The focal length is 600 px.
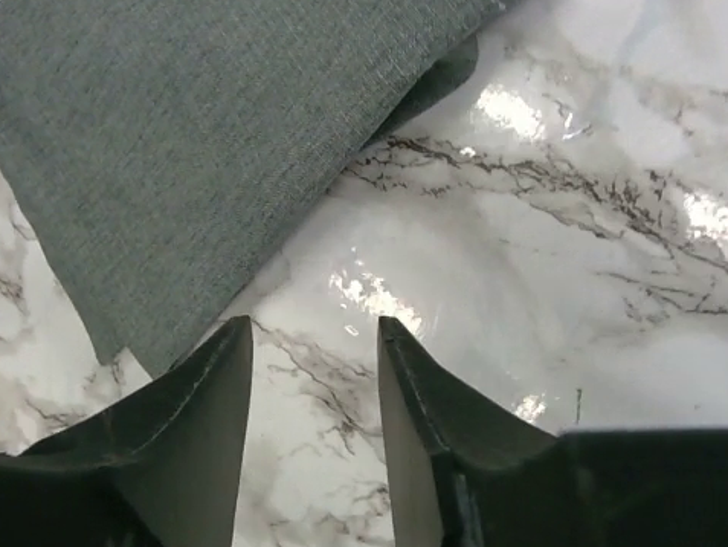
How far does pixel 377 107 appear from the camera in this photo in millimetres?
221

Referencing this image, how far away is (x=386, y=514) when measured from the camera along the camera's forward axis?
0.26 metres

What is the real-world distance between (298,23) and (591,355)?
17.8 cm

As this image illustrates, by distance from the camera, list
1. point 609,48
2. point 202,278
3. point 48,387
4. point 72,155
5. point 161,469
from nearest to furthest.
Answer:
point 161,469 < point 609,48 < point 202,278 < point 72,155 < point 48,387

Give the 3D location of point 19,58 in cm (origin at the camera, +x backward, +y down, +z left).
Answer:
(-32.9, -12.3, 19.9)

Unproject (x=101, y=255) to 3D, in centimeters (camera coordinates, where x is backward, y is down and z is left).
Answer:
(-31.6, -0.9, 14.2)

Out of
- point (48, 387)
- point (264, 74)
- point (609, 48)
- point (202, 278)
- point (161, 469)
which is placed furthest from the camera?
point (48, 387)

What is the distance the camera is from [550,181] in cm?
22.2

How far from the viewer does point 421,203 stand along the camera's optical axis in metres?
0.24

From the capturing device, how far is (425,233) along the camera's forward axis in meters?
0.24

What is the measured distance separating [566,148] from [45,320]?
295 millimetres

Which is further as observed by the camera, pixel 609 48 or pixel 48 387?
pixel 48 387

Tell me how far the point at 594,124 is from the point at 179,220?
7.57 inches

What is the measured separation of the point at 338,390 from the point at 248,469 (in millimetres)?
66

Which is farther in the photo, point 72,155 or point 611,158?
point 72,155

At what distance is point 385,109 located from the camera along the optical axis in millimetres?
219

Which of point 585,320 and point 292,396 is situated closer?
point 585,320

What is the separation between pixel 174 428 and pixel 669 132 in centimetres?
19.2

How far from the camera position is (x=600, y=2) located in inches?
8.26

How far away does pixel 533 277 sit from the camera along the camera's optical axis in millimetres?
227

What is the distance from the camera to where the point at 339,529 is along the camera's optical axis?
0.27 meters

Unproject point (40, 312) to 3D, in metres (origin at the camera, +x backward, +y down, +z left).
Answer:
(-0.341, 0.023, 0.189)

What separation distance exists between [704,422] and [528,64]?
0.14 metres
